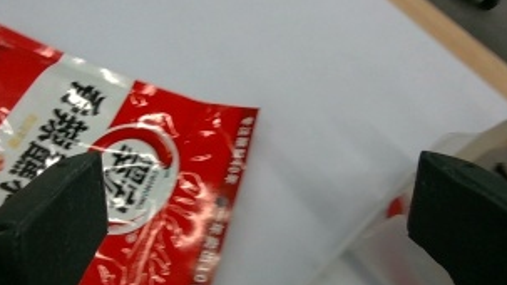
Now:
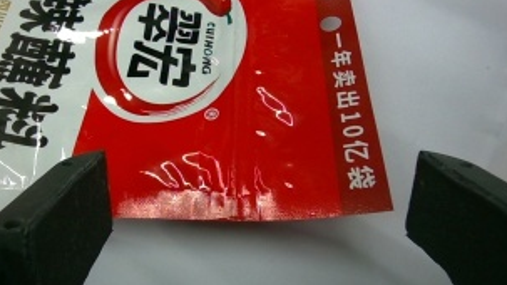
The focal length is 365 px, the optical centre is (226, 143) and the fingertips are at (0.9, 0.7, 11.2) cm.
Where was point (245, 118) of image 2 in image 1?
[148, 248]
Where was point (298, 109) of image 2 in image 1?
[178, 254]
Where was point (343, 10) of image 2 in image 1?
[231, 196]
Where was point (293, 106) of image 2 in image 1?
[176, 251]
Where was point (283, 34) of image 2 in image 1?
[192, 198]
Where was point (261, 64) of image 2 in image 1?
[171, 215]
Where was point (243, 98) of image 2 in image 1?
[152, 233]
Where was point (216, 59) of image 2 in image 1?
[149, 200]
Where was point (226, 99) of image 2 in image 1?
[143, 231]
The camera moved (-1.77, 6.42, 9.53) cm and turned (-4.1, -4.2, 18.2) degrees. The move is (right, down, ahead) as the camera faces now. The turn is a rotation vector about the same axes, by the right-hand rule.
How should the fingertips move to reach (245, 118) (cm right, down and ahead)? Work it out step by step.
Same point in image 1: (148, 248)
Lens distortion: small
Without the rotation = (148, 248) rotated by (4.1, 4.2, -18.2) degrees = (208, 234)
Shift in y = 234 - 118 = 116 px
Pixels from centre = 234 - 143 = 91 px
Depth = (focal length * move down - pixels from centre * move ahead) / shift = (365 * 6.42 - 91 * 9.53) / 116 = (2343.3 - 867.23) / 116 = 1476.07 / 116 = 12.7 cm
Right of the camera = (x - centre x) * depth / focal length = (245 - 226) * 12.7 / 365 = 0.7 cm
Down from the camera = (y - centre y) * depth / focal length = (118 - 143) * 12.7 / 365 = -0.9 cm
From the fingertips = (right, down, depth) - fingertips = (0.7, -0.9, 12.7) - (0.9, 0.7, 11.2) = (-0.2, -1.6, 1.5) cm
Is that point where the fingertips would close? no
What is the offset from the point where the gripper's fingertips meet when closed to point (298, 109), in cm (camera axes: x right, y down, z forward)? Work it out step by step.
Same point in image 1: (178, 254)
Lens distortion: small
Without the rotation = (178, 254) rotated by (4.1, 4.2, -18.2) degrees = (237, 231)
Shift in y = 231 - 109 = 122 px
Pixels from centre = 231 - 143 = 88 px
Depth = (focal length * move down - pixels from centre * move ahead) / shift = (365 * 6.42 - 88 * 9.53) / 122 = (2343.3 - 838.64) / 122 = 1504.66 / 122 = 12.3 cm
Right of the camera = (x - centre x) * depth / focal length = (298 - 226) * 12.3 / 365 = 2.4 cm
Down from the camera = (y - centre y) * depth / focal length = (109 - 143) * 12.3 / 365 = -1.1 cm
From the fingertips = (right, down, depth) - fingertips = (2.4, -1.1, 12.3) - (0.9, 0.7, 11.2) = (1.5, -1.8, 1.1) cm
Is that point where the fingertips would close? no
